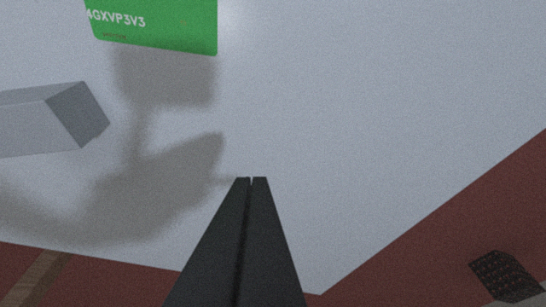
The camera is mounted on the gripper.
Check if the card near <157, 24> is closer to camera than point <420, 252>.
yes
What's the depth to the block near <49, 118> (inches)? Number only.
5.9
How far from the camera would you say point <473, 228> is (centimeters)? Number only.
199.7
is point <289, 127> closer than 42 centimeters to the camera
yes
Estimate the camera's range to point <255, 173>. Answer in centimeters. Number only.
24.1
